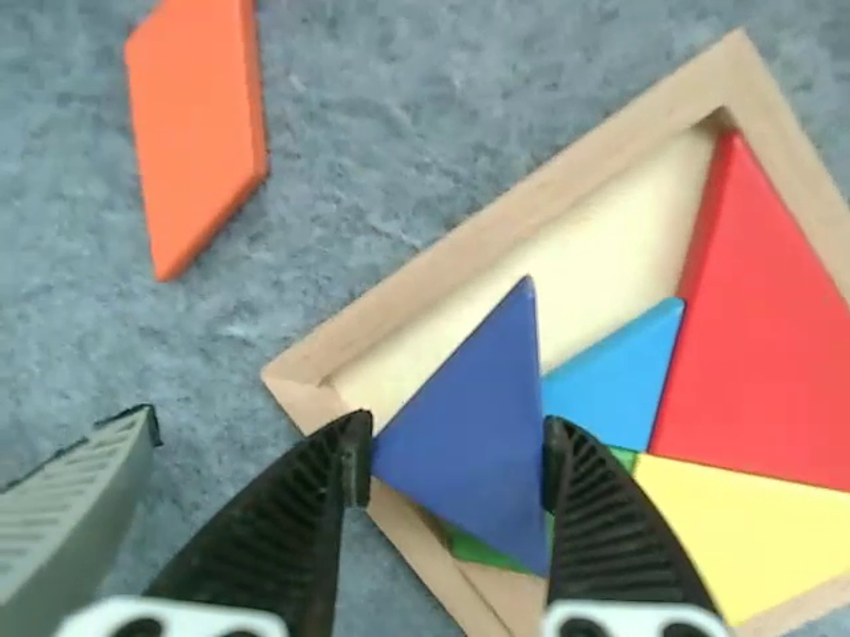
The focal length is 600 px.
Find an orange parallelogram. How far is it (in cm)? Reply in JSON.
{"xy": [197, 126], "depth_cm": 12.3}
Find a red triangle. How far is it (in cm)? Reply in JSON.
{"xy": [757, 345], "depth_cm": 12.2}
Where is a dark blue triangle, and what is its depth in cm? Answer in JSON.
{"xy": [485, 385], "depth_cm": 11.0}
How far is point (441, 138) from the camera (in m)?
0.128
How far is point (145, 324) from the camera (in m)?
0.145
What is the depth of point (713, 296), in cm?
12.1
